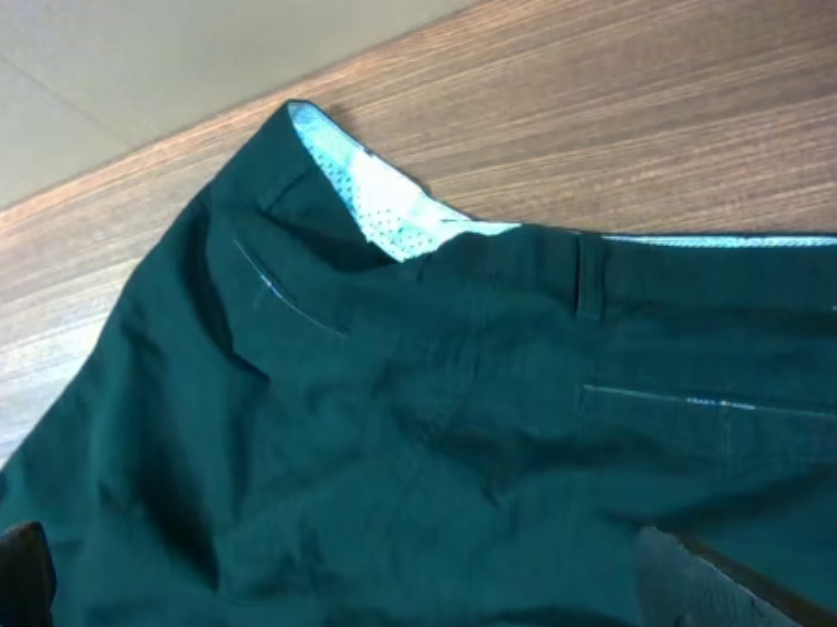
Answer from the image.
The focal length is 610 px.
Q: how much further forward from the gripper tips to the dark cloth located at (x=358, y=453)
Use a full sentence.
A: Along the gripper's pointing direction, the dark cloth located at (x=358, y=453) lies ahead of the fingertips by 8.4in.
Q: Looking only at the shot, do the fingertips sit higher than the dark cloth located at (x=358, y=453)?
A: No.
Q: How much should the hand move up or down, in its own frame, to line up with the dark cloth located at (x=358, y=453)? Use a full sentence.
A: The up/down move of the end effector in its own frame that lines it up with the dark cloth located at (x=358, y=453) is 5.3in down.
